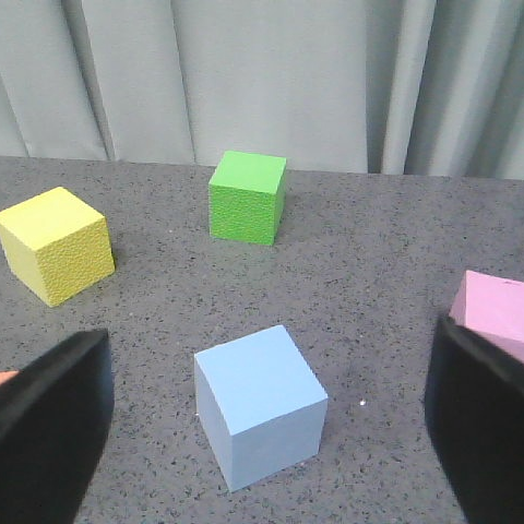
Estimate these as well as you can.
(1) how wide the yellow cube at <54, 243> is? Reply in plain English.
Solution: The breadth of the yellow cube at <54, 243> is about 8.8 cm.
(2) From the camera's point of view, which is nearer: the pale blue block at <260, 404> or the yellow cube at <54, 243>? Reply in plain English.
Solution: Checking the pale blue block at <260, 404> against the yellow cube at <54, 243>, the one with less depth is the pale blue block.
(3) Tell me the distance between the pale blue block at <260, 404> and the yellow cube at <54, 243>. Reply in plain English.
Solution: The distance of the pale blue block at <260, 404> from the yellow cube at <54, 243> is about 20.4 cm.
